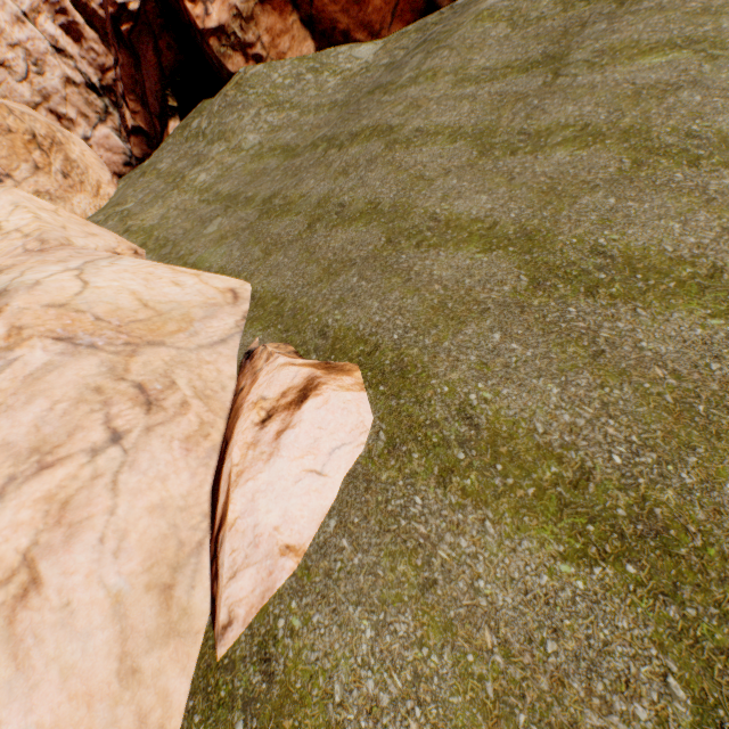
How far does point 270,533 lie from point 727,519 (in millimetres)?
4144

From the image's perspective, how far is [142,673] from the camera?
138 inches

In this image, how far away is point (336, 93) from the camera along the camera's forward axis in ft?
54.5

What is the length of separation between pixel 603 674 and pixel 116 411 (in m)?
6.46

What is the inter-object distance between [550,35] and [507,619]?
13727 mm

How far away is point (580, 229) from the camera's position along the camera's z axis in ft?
18.0

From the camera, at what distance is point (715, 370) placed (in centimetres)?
365

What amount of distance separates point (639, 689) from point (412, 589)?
171 centimetres

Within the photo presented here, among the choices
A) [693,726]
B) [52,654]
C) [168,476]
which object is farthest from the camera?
[168,476]

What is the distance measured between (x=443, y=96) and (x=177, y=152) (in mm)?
17489

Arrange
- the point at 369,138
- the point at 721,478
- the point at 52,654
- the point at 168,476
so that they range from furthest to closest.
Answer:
1. the point at 369,138
2. the point at 168,476
3. the point at 52,654
4. the point at 721,478

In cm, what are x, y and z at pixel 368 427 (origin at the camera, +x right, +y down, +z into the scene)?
(5, 80, 459)

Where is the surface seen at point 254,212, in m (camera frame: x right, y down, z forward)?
(-3.56, -4.92, 11.80)

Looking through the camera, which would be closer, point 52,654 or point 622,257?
point 52,654

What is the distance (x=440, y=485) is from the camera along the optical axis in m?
3.83

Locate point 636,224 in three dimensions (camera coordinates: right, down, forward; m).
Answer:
(3.84, -1.97, 5.15)

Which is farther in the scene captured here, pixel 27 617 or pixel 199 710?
pixel 27 617

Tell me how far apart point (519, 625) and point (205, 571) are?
3.38 m

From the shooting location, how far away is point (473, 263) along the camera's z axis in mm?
5824

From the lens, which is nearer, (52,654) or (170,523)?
(52,654)

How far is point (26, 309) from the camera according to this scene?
6609mm

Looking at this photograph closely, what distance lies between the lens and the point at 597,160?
639cm

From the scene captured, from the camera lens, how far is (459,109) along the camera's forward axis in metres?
9.66
